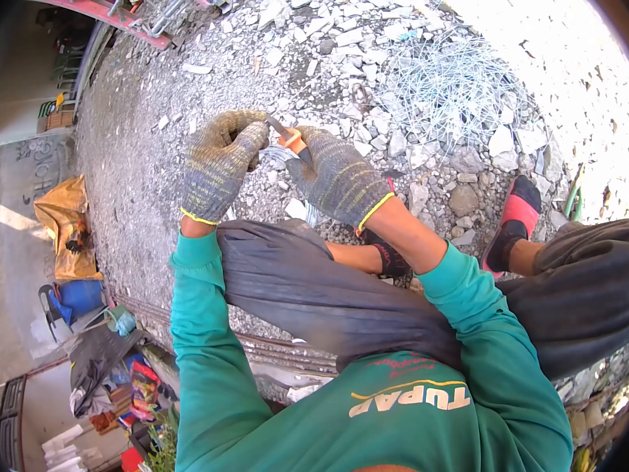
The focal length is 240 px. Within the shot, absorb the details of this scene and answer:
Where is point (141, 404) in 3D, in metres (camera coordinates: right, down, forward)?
(-1.756, 1.736, 1.546)

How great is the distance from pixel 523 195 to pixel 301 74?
760mm

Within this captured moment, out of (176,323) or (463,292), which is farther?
(176,323)

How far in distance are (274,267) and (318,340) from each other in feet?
0.561

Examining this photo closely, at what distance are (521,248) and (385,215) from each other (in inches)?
13.98

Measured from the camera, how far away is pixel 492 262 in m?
0.480

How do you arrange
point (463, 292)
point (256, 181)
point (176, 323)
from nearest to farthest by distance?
1. point (463, 292)
2. point (176, 323)
3. point (256, 181)

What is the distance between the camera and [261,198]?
859 mm

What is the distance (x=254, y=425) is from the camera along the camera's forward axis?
230 millimetres

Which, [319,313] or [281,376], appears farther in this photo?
[281,376]

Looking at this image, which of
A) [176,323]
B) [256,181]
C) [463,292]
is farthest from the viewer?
[256,181]

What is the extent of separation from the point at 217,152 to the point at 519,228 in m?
0.606

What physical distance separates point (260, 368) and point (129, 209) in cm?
168.0

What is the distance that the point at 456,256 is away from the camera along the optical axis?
267mm

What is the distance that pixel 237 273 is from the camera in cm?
35.1

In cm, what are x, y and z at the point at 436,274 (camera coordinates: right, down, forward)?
(15.1, 4.7, 27.0)

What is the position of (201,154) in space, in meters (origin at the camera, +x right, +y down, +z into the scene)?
(-0.119, -0.087, 0.228)

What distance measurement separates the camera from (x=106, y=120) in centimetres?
167.4

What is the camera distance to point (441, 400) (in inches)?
7.56

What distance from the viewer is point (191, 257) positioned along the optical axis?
0.266 m

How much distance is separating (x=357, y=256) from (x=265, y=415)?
397 millimetres

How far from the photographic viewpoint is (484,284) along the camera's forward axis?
0.254 metres

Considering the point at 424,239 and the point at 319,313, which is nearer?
the point at 424,239
